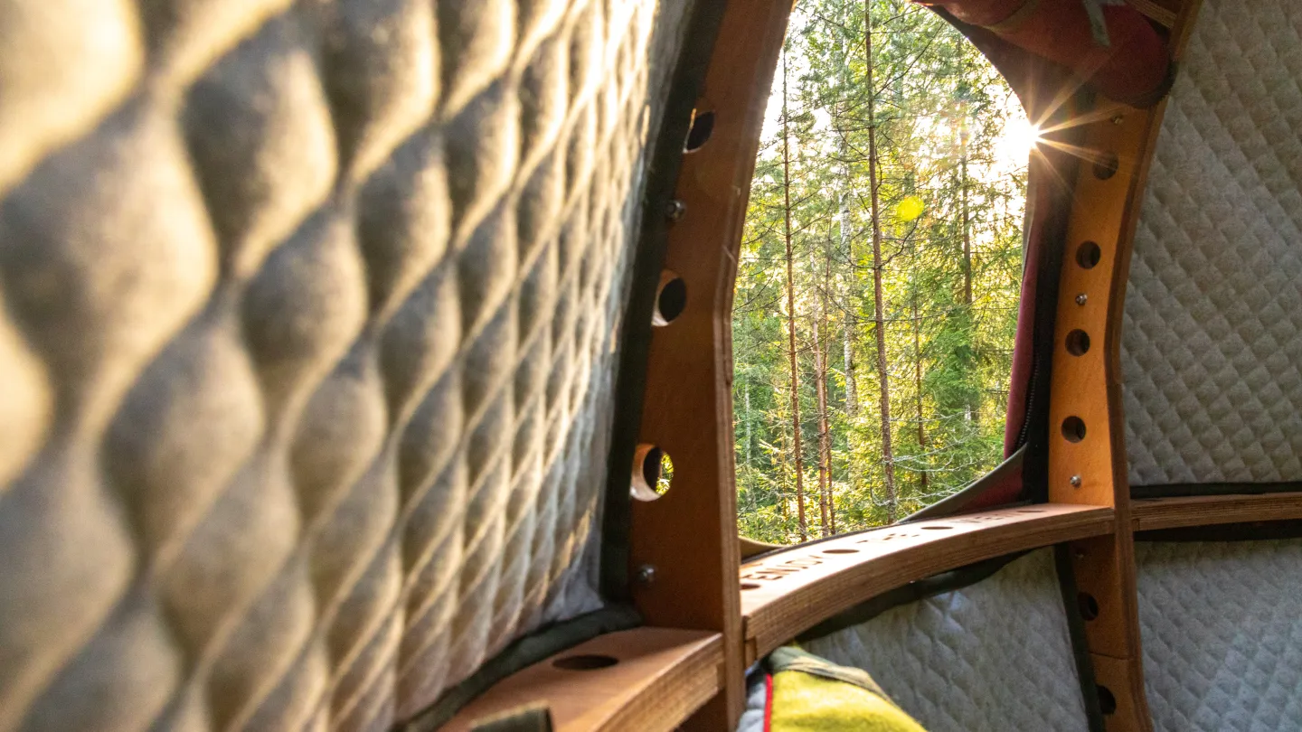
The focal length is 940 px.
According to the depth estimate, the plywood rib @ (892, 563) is 62.6 in from the camera.
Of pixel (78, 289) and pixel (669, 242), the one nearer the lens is pixel (78, 289).
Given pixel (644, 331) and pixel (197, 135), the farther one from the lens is pixel (644, 331).
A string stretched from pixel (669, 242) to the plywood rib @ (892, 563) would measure 30.0 in.
